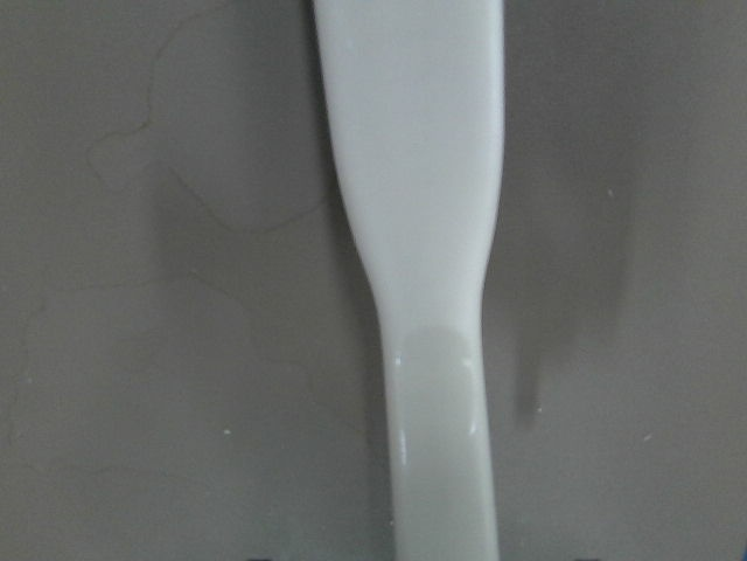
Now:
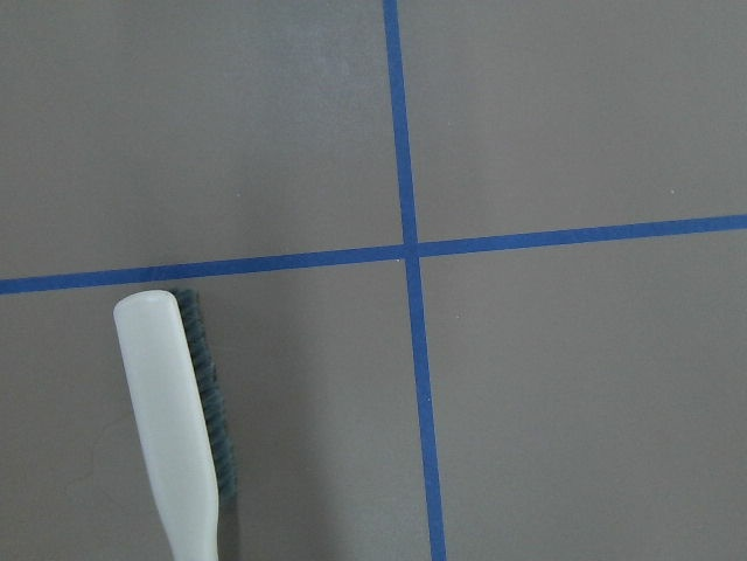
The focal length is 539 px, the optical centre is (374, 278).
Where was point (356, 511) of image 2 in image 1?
[681, 289]
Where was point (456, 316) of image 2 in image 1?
out of view
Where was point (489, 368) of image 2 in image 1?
out of view
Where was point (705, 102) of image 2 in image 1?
out of view
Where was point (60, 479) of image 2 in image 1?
[76, 126]
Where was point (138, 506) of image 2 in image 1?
[243, 210]
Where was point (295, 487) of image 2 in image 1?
[574, 224]
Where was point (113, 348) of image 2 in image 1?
out of view
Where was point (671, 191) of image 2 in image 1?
out of view
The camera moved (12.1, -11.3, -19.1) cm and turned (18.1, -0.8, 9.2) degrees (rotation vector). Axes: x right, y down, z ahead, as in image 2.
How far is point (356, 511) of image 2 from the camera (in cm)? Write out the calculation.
In image 1: (681, 289)
Lens distortion: small
Corrected for the turn = (681, 289) rotated by (-18.1, 0.8, -9.2) degrees = (717, 412)
Shift in x = 717 - 356 = 361 px
Pixels from centre = 717 - 374 = 343 px
Depth = (focal length × move right - pixels from centre × move ahead) / shift = (539 × 12.1 - 343 × (-19.1)) / 361 = (6521.9 - (-6551.3)) / 361 = 13073.2 / 361 = 36.2 cm
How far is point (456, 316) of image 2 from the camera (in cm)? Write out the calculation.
In image 1: out of view, so can't triangulate
Estimated depth ≈ 36.8 cm
